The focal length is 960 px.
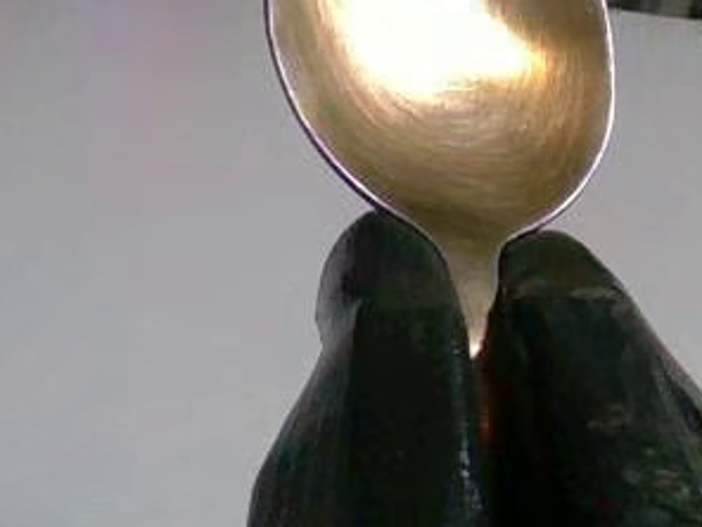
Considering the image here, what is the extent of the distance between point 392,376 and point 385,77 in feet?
0.189

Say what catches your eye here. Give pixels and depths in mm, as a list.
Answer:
- gold spoon (442, 27): 121 mm

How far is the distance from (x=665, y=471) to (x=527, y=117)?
68mm

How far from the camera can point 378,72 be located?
0.380ft

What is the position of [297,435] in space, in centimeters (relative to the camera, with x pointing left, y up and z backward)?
(0.4, -1.2, -6.8)

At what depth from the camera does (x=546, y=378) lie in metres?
0.069

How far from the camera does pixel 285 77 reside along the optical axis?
10.8 centimetres

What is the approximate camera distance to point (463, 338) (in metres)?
0.075

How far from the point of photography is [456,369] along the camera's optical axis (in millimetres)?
70

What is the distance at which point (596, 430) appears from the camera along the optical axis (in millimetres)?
64

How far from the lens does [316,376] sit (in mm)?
73

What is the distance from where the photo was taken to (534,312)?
0.250 feet

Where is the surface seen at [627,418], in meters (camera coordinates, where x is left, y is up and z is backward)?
(-0.019, -0.010, -0.064)
